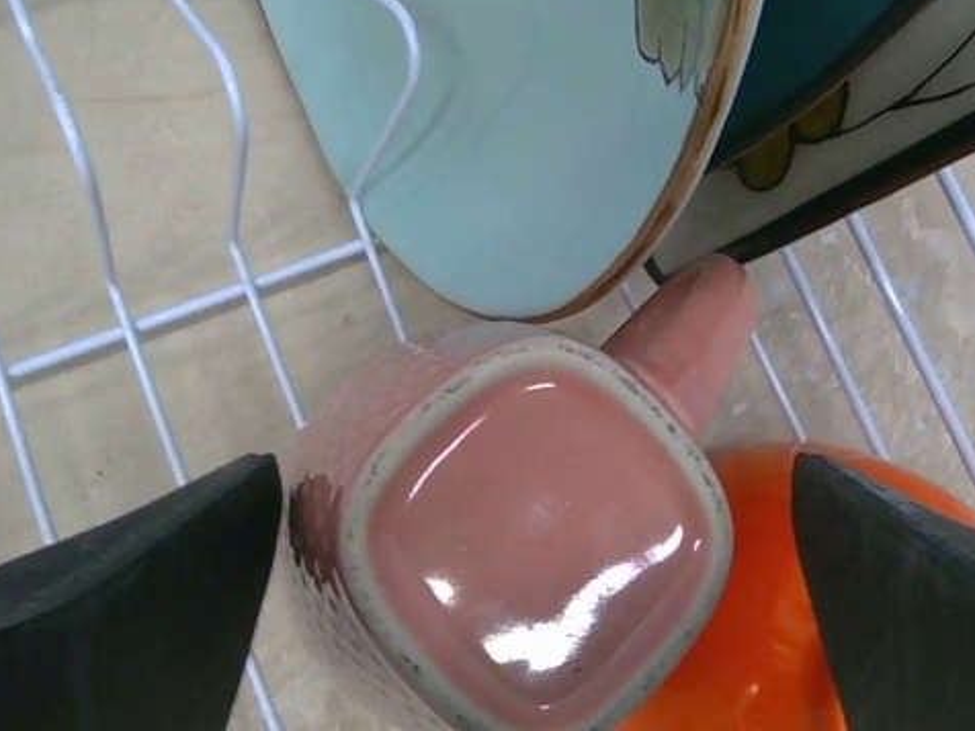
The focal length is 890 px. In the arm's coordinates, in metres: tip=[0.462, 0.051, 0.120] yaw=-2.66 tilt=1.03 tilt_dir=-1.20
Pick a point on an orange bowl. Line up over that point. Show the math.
Orange bowl: at (746, 684)
Spot straight below the gripper: (534, 469)
Error right in the image: about 0.050 m
Error up in the image: about -0.041 m
Image right, in the arm's axes = (cos(yaw), sin(yaw)) = (cos(-2.66), sin(-2.66)) = (-0.886, -0.463)
Image up, in the arm's axes = (-sin(yaw), cos(yaw)) = (0.463, -0.886)
Move = error right * image right + error up * image up = 0.050 * (-0.886, -0.463) + (-0.041) * (0.463, -0.886) = (-0.063, 0.013) m
Target = tip + move = (0.462, 0.051) + (-0.063, 0.013) = (0.399, 0.064) m
Length of the move = sqrt((-0.063)^2 + 0.013^2) = 0.064 m
Lined up already (within 0.02 m)? 0.064 >= 0.02, so no
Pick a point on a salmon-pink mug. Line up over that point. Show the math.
Salmon-pink mug: at (511, 517)
Spot straight below the gripper: (534, 469)
Error right in the image: about -0.008 m
Error up in the image: about -0.007 m
Image right, in the arm's axes = (cos(yaw), sin(yaw)) = (cos(-2.66), sin(-2.66)) = (-0.886, -0.463)
Image up, in the arm's axes = (-sin(yaw), cos(yaw)) = (0.463, -0.886)
Move = error right * image right + error up * image up = -0.008 * (-0.886, -0.463) + (-0.007) * (0.463, -0.886) = (0.004, 0.010) m
Target = tip + move = (0.462, 0.051) + (0.004, 0.010) = (0.466, 0.061) m
Length of the move = sqrt(0.004^2 + 0.010^2) = 0.011 m
Lined up already (within 0.02 m)? 0.011 < 0.02, so yes
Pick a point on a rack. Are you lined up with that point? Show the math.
Rack: at (812, 326)
Spot straight below the gripper: (534, 469)
Error right in the image: about 0.108 m
Error up in the image: about 0.049 m
Image right, in the arm's axes = (cos(yaw), sin(yaw)) = (cos(-2.66), sin(-2.66)) = (-0.886, -0.463)
Image up, in the arm's axes = (-sin(yaw), cos(yaw)) = (0.463, -0.886)
Move = error right * image right + error up * image up = 0.108 * (-0.886, -0.463) + 0.049 * (0.463, -0.886) = (-0.073, -0.093) m
Target = tip + move = (0.462, 0.051) + (-0.073, -0.093) = (0.389, -0.042) m
Length of the move = sqrt((-0.073)^2 + (-0.093)^2) = 0.118 m
Lined up (within 0.02 m)? 0.118 >= 0.02, so no
